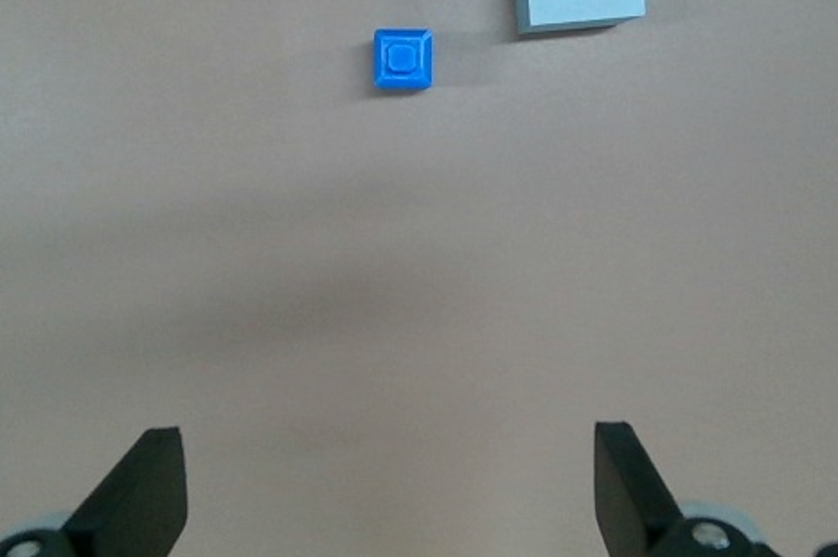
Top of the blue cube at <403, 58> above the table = 0.080 m
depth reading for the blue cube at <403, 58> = 0.541 m
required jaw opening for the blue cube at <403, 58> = 0.045 m
